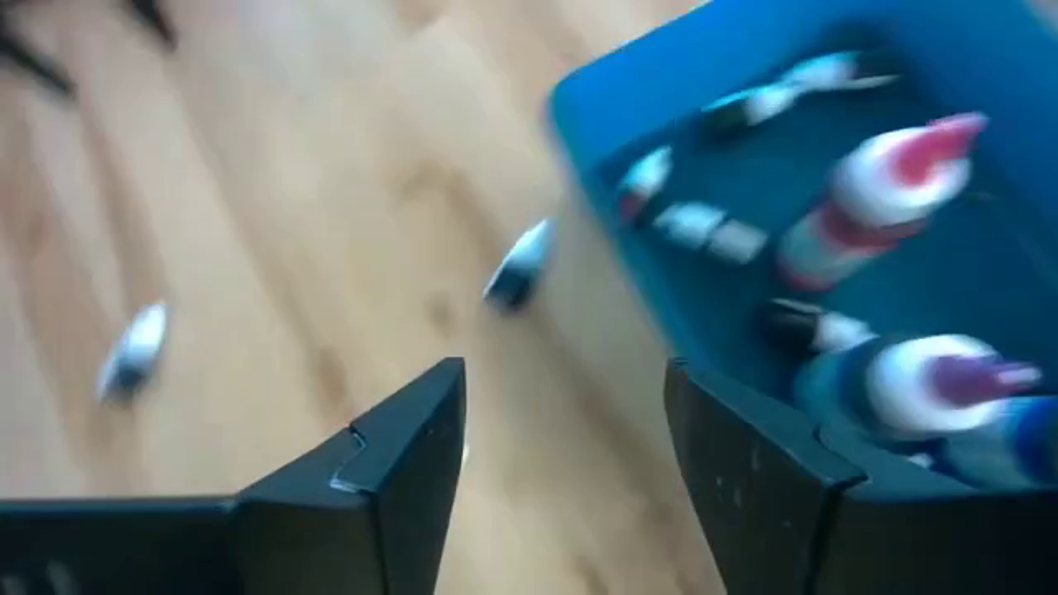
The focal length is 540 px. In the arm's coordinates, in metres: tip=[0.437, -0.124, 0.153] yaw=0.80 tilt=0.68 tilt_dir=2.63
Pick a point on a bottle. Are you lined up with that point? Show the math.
Bottle: at (901, 174)
Spot straight below the gripper: (616, 428)
Error right in the image ≈ 0.094 m
Error up in the image ≈ 0.070 m
Image right, in the arm's axes = (cos(yaw), sin(yaw)) = (cos(0.80), sin(0.80)) = (0.697, 0.717)
Image up, in the arm's axes = (-sin(yaw), cos(yaw)) = (-0.717, 0.697)
Move = error right × image right + error up × image up = 0.094 × (0.697, 0.717) + 0.070 × (-0.717, 0.697) = (0.015, 0.116) m
Goal = tip + move = (0.437, -0.124) + (0.015, 0.116) = (0.452, -0.008) m
Distance to move = √(0.015² + 0.116²) = 0.117 m
Lined up (within 0.02 m)? 0.117 ≥ 0.02, so no
